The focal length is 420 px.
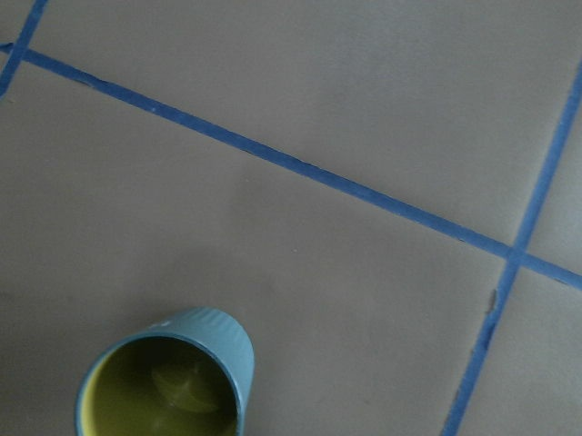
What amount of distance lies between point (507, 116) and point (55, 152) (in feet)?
1.111

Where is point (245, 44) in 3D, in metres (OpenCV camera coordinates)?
(-0.036, -0.130, 0.318)

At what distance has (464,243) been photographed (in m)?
0.309

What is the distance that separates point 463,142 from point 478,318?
13.0 cm

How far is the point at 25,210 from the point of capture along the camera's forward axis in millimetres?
310

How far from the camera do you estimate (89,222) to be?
309mm

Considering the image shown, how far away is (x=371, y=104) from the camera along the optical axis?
31.5 centimetres

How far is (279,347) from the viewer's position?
0.999 ft

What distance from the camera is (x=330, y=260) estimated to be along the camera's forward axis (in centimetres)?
30.8

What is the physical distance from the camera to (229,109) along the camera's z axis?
31.5 centimetres

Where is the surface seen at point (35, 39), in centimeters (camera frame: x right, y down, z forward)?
(-19.6, -13.5, 31.9)

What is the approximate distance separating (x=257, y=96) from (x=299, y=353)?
7.57 inches

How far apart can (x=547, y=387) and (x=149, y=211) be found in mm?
317

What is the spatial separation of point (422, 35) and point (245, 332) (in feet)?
0.842

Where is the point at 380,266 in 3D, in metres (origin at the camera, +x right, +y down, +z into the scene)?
(0.065, 0.037, 0.308)

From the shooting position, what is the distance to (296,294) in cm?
30.7

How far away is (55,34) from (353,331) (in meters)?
0.316

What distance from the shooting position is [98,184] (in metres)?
0.312
